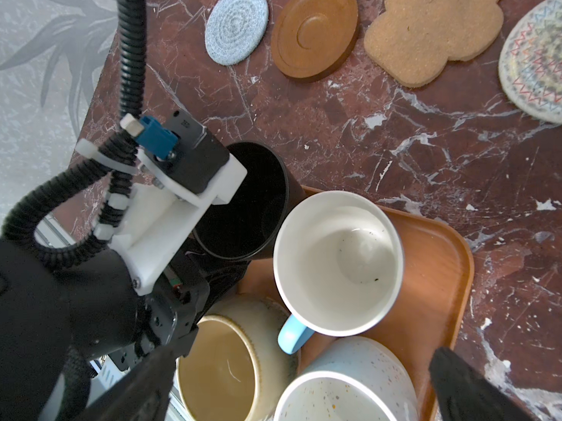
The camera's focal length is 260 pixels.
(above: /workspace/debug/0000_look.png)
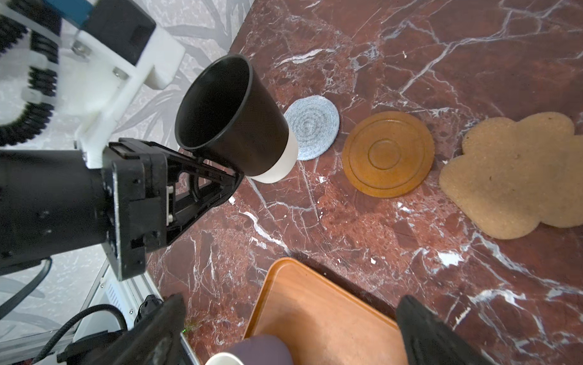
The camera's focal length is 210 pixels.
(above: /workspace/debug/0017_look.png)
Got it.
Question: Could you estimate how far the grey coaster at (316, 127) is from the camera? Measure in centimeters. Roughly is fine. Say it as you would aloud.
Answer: Thirty-four centimetres

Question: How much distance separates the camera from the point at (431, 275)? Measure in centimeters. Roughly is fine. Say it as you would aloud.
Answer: Twenty-four centimetres

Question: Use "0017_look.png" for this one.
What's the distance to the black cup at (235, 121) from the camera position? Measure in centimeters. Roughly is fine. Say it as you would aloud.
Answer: Sixteen centimetres

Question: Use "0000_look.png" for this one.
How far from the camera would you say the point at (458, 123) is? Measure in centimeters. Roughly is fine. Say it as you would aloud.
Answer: Twenty-three centimetres

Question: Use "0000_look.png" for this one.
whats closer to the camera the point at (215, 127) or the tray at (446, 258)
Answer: The tray at (446, 258)

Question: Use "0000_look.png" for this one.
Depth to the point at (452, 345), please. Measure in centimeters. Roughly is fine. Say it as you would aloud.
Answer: Twenty centimetres

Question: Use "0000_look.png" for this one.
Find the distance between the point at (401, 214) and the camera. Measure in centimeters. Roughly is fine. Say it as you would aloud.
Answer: Twenty-three centimetres

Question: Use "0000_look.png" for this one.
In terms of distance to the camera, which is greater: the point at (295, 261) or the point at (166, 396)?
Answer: The point at (295, 261)

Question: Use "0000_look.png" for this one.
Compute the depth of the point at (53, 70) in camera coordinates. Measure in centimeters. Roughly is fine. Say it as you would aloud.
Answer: Fifty-three centimetres

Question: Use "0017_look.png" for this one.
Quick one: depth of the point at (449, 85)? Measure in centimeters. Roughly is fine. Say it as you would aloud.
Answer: Twenty-seven centimetres

